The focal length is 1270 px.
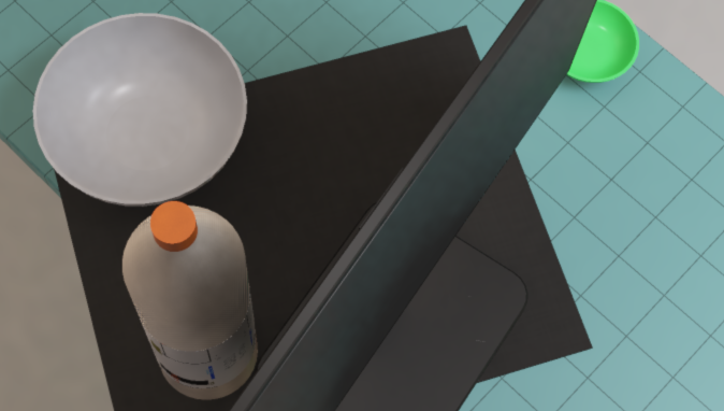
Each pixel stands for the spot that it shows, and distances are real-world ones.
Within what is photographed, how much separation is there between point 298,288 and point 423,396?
0.15 metres

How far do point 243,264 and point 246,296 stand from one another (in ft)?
0.17

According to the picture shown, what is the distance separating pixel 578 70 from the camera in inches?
49.07

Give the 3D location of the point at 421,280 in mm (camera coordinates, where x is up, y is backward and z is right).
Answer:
(-62, -1055, 49)

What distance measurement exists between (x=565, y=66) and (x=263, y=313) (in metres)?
0.34

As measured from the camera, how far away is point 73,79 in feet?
3.90

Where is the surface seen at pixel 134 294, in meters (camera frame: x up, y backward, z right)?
(-0.063, -0.898, -0.160)

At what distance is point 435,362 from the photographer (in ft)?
3.68

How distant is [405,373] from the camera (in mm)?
1116

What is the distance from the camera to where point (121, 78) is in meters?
1.21

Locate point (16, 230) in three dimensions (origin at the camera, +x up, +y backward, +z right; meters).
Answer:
(-0.036, -1.835, -0.498)

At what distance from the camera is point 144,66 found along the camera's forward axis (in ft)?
3.99

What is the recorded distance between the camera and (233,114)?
3.868 ft

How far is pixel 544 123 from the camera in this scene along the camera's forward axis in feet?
4.03

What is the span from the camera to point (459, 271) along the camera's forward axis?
115.4 cm

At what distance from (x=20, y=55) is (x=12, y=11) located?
0.05 m
